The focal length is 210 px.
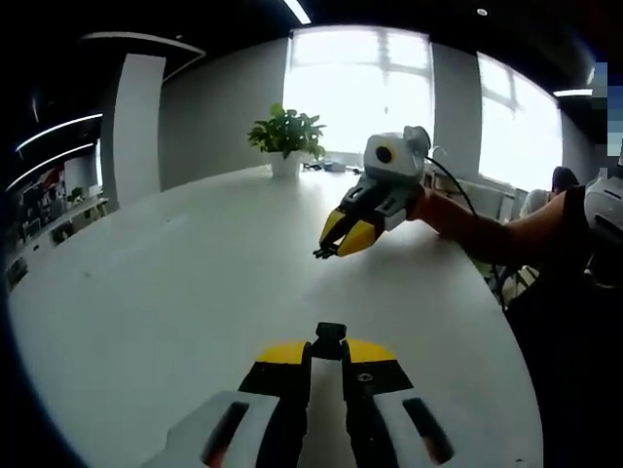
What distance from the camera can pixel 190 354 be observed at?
0.125 m

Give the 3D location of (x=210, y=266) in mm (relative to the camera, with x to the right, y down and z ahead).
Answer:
(-144, 27, 241)

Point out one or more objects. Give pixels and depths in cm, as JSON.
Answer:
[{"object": "small potted green plant", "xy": [285, 136], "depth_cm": 79.4}, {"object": "broad white counter", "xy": [175, 283], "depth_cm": 20.2}]

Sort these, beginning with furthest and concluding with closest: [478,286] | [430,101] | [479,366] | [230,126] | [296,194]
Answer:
[230,126] > [430,101] > [296,194] > [478,286] > [479,366]

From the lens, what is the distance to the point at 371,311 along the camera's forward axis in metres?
0.185

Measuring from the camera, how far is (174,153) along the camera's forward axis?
87.03 inches

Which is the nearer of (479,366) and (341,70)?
(479,366)

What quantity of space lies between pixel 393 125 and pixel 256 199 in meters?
2.021

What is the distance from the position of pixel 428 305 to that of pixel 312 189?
0.578 metres

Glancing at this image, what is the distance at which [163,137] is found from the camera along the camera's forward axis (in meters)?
2.112

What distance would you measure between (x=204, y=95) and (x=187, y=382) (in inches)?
121.58

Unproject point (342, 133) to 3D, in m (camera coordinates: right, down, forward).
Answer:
(0.232, -1.262, 2.064)

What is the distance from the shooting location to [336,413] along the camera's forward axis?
97mm

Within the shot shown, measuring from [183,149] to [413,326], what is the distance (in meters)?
3.194

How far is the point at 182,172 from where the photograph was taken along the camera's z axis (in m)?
2.332

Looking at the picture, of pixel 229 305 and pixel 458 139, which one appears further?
pixel 458 139

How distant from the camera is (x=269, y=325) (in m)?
0.166

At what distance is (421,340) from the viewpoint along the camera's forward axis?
14.9cm
